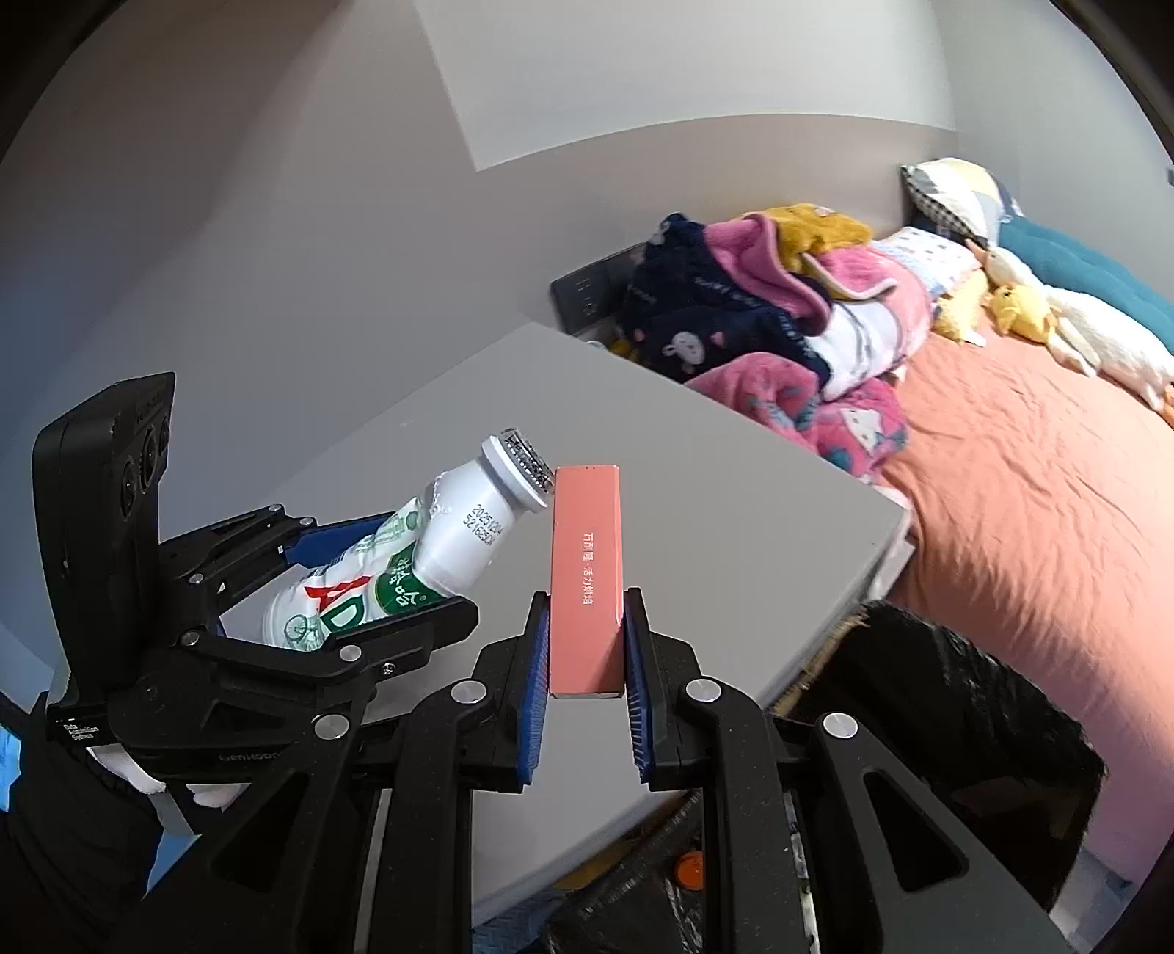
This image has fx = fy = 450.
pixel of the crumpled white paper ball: Not in frame
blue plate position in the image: Can't see any blue plate
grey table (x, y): (733, 556)
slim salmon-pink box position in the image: (587, 580)
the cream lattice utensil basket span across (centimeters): Not in this picture
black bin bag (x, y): (946, 696)
